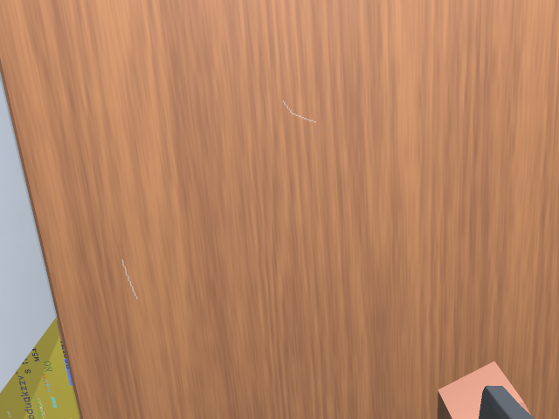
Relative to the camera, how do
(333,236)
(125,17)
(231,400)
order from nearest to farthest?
1. (125,17)
2. (333,236)
3. (231,400)

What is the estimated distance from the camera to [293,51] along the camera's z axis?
0.188 metres

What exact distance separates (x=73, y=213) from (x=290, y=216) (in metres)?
0.081

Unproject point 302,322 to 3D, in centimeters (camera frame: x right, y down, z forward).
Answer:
(0.9, 4.6, 22.0)

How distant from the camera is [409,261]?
21.4cm

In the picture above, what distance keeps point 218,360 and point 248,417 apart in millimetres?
31

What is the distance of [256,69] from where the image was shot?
190mm

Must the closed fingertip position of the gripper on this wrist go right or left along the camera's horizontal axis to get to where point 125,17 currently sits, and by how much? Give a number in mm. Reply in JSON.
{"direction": "left", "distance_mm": 42}

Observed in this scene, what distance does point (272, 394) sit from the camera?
0.230 metres

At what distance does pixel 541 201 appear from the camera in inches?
8.18

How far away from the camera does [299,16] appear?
18.5 centimetres

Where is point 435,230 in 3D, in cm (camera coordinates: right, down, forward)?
(6.0, 0.8, 21.0)

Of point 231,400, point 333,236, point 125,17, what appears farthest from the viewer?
point 231,400

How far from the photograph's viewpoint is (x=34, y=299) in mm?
934

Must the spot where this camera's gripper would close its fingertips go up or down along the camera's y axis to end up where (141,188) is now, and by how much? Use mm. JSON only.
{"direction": "up", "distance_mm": 51}

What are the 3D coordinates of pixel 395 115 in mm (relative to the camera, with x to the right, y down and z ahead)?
(42, -34, 196)

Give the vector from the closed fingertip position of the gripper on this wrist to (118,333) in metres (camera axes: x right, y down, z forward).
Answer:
(-0.055, 0.007, 0.108)

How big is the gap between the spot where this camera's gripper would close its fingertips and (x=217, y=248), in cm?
10.3

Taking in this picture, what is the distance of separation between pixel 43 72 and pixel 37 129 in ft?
0.067

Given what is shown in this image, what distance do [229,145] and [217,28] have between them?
0.133 feet

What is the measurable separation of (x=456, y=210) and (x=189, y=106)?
0.107 metres

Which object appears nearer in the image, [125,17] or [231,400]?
[125,17]

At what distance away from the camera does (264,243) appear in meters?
0.210

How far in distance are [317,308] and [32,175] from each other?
0.393ft

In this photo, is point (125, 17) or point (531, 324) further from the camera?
point (531, 324)

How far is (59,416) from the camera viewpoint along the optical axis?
1.281 metres
